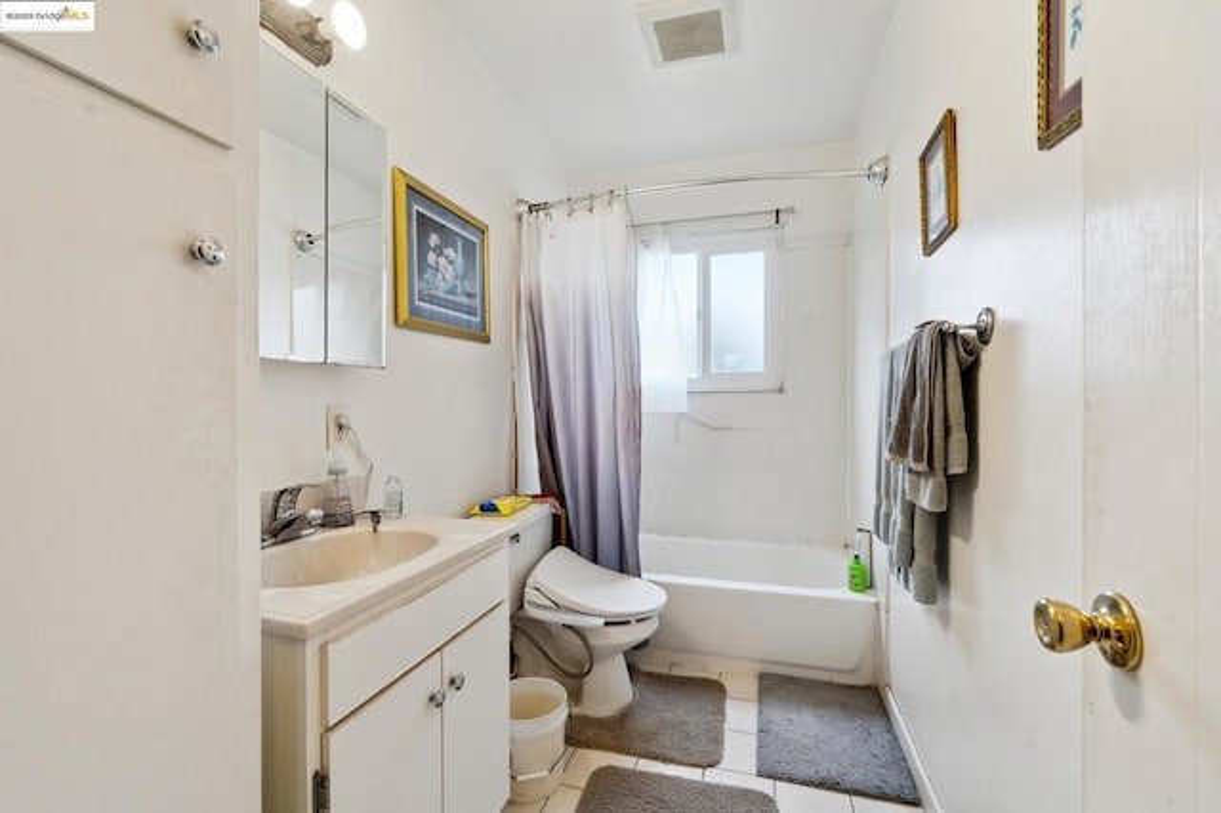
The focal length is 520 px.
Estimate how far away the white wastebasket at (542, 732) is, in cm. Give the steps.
Endpoints: (538, 677), (538, 803)
Actual span ~ 36.8 cm
Span in pixels = 803 - 677 = 126 px
Distance = focal length * actual span / span in pixels = 520 * 36.8 / 126 = 151.9 cm
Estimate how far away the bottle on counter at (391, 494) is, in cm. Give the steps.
Endpoints: (393, 474), (393, 519)
Actual span ~ 12.9 cm
Span in pixels = 519 - 474 = 45 px
Distance = focal length * actual span / span in pixels = 520 * 12.9 / 45 = 149.1 cm
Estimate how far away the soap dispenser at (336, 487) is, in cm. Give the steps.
Endpoints: (336, 446), (340, 528)
Actual span ~ 20.5 cm
Span in pixels = sqrt((340 - 336)**2 + (528 - 446)**2) = 82 px
Distance = focal length * actual span / span in pixels = 520 * 20.5 / 82 = 130.0 cm
